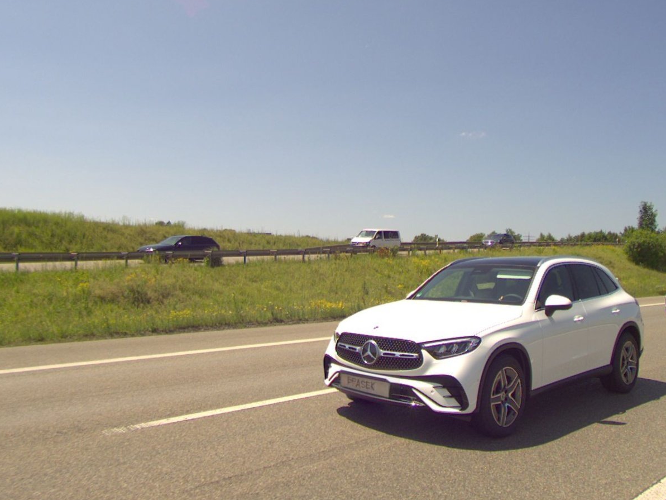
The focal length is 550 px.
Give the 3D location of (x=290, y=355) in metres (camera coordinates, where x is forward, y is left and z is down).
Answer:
(9.52, 0.75, 1.75)

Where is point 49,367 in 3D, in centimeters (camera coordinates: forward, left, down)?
(805, 427, 170)

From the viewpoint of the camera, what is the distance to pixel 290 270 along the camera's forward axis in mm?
25494

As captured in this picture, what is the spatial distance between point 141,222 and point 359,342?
115 feet

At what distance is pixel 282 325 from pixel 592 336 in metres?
9.22

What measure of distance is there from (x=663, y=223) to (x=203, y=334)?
69.9 metres

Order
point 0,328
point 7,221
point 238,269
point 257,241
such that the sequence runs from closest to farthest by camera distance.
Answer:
1. point 0,328
2. point 238,269
3. point 7,221
4. point 257,241

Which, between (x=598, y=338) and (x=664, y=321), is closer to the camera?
(x=598, y=338)

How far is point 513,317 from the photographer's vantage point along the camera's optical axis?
17.5ft

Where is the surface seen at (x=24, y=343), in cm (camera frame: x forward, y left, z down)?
(1061, 613, 179)

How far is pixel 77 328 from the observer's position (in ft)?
39.0

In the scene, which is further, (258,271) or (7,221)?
(7,221)

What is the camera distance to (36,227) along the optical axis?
31333mm

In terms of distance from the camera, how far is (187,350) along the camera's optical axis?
9908 mm

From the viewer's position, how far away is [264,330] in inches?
527

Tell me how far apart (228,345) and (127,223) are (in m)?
29.6

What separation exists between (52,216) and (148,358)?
27.9 metres

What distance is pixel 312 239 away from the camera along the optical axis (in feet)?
161

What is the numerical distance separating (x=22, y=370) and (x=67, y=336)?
12.8 ft

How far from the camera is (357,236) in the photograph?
42833mm

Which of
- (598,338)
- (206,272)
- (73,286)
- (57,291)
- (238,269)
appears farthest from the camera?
(238,269)

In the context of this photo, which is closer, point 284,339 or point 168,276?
point 284,339

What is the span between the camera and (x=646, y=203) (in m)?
69.0
